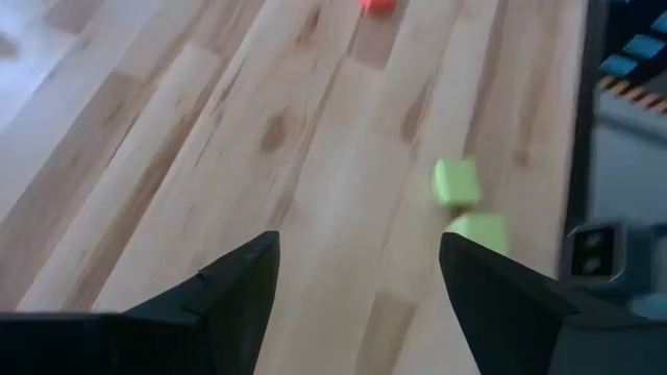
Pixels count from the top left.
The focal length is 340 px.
How far past the fingertips, in the pointing direction, is the yellow-green block seen at (480, 227) in centimetres? 11.8 cm
To get my fingers lined up with the yellow-green block seen at (480, 227), which way and how far do I move sideways in centimetres? right 9.2 cm
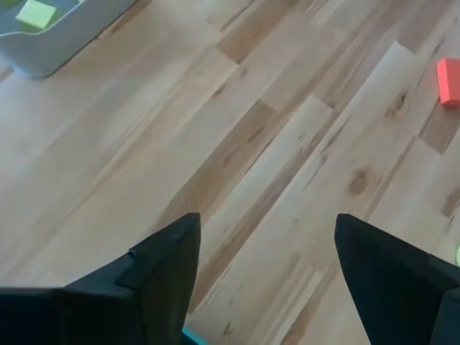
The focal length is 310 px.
How far past the fingertips, in the pointing direction, is the orange block seen at (450, 66) in centimetres? 32.9 cm
To get my fingers lined up with the orange block seen at (450, 66), which way and how far do I move sideways in centimetres? right 25.6 cm
